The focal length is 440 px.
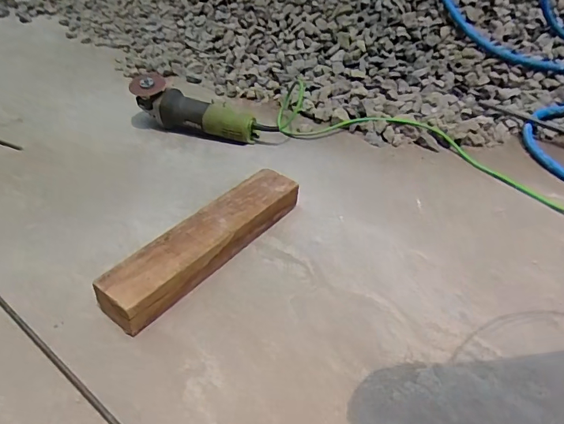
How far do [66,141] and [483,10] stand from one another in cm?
117.0

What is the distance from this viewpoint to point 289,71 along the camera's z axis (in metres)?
1.185

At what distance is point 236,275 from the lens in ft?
2.116

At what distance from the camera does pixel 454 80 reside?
117.3 centimetres

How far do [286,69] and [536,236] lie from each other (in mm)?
744

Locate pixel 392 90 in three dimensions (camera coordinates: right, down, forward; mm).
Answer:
(282, -310, 1125)

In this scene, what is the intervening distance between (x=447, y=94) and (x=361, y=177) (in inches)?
17.05

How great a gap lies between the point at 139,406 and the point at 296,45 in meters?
1.031

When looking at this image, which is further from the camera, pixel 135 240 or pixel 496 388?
pixel 135 240

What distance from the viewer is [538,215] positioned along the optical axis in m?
0.807

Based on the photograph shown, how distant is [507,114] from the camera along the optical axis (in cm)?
110.6

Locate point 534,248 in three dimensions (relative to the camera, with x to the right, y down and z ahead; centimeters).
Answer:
(41.8, 6.0, 72.8)

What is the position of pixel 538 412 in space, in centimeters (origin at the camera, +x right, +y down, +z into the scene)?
(29.3, 22.8, 50.3)

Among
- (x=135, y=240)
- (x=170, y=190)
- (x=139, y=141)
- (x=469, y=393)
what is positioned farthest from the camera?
(x=139, y=141)

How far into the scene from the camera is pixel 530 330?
598 millimetres

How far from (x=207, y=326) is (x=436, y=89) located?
2.889ft

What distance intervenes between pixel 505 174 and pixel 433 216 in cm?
25.9

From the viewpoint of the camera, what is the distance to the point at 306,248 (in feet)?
2.293

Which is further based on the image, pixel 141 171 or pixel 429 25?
pixel 429 25

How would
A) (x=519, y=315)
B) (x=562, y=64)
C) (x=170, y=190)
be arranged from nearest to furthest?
(x=519, y=315) < (x=170, y=190) < (x=562, y=64)

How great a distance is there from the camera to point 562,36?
126.4 centimetres

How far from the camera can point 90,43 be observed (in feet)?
4.373

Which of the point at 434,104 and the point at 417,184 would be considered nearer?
the point at 417,184
